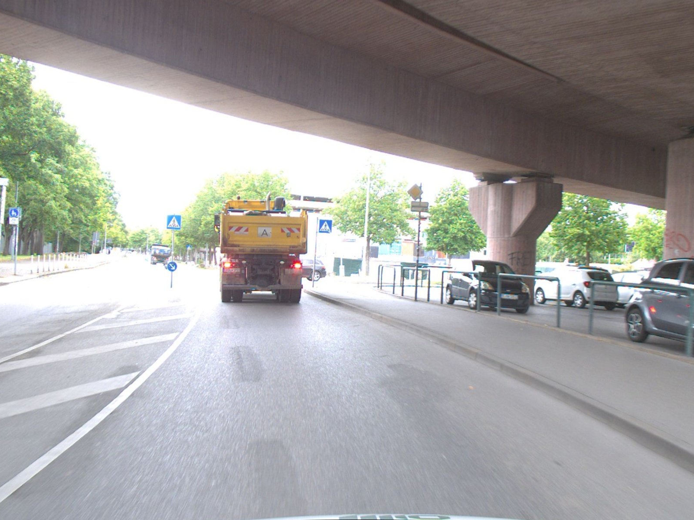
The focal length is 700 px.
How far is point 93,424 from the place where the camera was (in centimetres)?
638

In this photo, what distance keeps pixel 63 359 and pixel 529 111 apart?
2024 centimetres

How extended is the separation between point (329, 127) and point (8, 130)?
20920 millimetres

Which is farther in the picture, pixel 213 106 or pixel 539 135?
pixel 539 135

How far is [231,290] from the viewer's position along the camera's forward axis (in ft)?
69.3

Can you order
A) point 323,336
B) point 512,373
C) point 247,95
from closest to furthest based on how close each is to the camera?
1. point 512,373
2. point 323,336
3. point 247,95

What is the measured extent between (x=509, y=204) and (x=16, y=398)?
22535mm

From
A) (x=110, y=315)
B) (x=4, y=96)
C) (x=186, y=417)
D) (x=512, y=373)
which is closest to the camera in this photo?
(x=186, y=417)

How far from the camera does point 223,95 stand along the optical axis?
19252mm

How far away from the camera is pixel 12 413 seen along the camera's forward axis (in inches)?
266

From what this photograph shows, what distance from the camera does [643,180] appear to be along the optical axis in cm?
2946

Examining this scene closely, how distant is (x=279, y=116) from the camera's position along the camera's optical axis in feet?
70.1

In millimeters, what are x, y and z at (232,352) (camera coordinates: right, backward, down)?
(-1775, -10866, 1361)

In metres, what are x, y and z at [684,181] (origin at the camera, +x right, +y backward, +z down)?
(8.52, -17.55, -1.90)

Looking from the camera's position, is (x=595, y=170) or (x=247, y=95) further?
(x=595, y=170)

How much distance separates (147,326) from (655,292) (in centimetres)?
982

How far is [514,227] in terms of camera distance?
89.5ft

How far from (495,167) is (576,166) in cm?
339

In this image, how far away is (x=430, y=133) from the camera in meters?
23.1

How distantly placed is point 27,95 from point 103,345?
74.7ft

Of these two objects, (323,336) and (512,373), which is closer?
(512,373)

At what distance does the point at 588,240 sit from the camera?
4687 centimetres

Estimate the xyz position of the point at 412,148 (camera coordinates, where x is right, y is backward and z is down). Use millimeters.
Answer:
(2299, -24639, -3755)
